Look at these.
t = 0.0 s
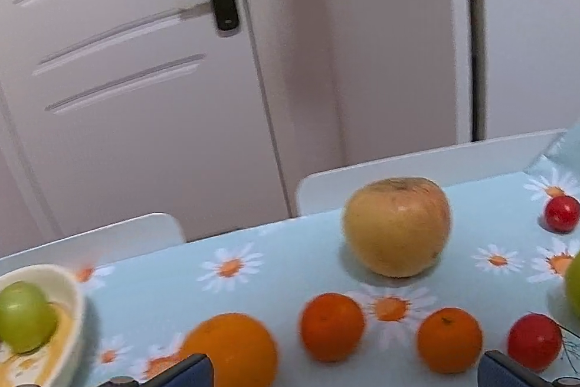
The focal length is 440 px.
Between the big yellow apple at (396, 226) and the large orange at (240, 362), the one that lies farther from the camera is the big yellow apple.
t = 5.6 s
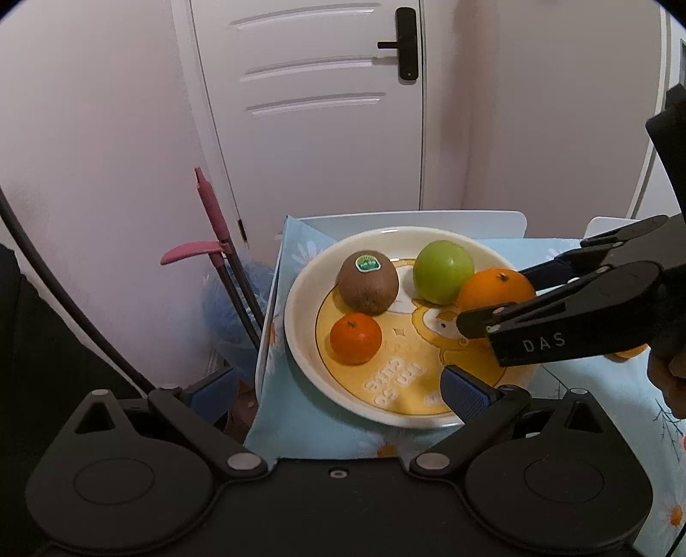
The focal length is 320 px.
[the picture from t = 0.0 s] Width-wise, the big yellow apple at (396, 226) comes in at 71 millimeters.
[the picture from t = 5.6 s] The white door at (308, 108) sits 984 millimeters from the camera.
